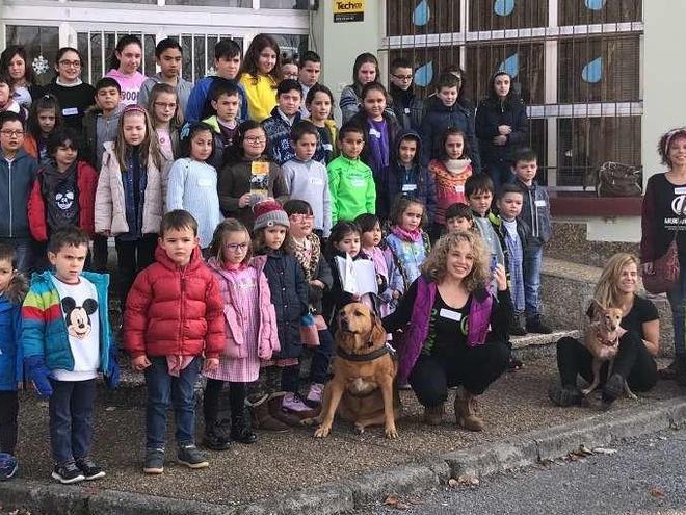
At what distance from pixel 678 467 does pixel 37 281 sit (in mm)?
3712

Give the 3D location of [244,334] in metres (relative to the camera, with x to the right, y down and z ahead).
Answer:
(-0.56, 0.44, 6.04)

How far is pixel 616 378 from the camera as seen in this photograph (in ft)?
23.4

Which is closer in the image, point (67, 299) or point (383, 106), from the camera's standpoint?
point (67, 299)

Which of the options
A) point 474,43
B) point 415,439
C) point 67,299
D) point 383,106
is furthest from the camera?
point 474,43

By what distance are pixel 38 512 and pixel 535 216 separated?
5.02 meters

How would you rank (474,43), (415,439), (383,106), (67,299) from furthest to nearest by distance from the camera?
1. (474,43)
2. (383,106)
3. (415,439)
4. (67,299)

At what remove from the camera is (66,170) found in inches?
282

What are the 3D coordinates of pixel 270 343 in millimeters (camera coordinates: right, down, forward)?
(-413, 493, 6050)

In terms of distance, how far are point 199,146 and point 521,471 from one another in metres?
2.90

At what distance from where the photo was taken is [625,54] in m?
10.6

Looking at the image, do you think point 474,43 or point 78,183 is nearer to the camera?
point 78,183

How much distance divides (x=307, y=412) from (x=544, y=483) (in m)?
1.57

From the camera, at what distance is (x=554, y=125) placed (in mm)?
10984

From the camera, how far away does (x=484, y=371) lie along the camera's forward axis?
6419 millimetres

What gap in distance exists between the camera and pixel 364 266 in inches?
274

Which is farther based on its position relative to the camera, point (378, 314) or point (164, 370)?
point (378, 314)

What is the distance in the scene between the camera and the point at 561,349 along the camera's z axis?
748 cm

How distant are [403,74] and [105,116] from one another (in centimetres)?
282

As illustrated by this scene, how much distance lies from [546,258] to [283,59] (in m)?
3.32

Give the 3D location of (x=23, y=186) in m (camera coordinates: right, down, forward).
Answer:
(-2.18, -0.48, 7.16)

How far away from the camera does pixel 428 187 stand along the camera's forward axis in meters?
8.46

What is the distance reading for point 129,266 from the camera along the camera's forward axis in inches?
290
